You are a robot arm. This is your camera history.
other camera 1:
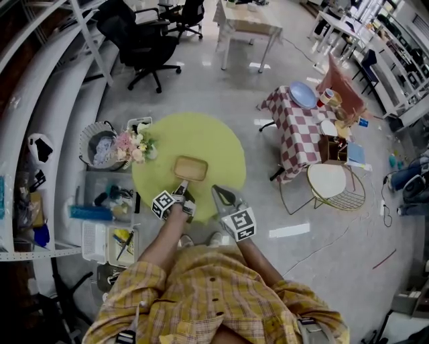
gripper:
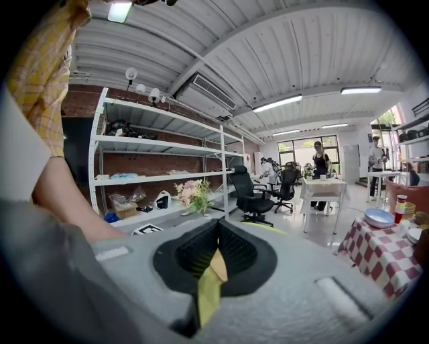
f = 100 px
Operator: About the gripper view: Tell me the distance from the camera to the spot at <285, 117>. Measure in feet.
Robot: 11.4 ft
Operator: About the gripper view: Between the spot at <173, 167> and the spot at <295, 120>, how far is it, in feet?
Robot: 16.3 ft
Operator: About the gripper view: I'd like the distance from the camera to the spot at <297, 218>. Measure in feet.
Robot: 5.7 ft
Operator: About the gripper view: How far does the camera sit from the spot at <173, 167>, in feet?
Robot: 6.7 ft
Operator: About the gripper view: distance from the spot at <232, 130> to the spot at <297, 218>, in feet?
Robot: 11.5 ft
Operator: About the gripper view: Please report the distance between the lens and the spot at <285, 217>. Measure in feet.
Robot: 6.2 ft
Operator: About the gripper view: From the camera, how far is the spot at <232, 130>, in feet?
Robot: 12.5 ft
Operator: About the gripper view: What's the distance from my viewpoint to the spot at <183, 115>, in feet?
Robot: 7.5 ft
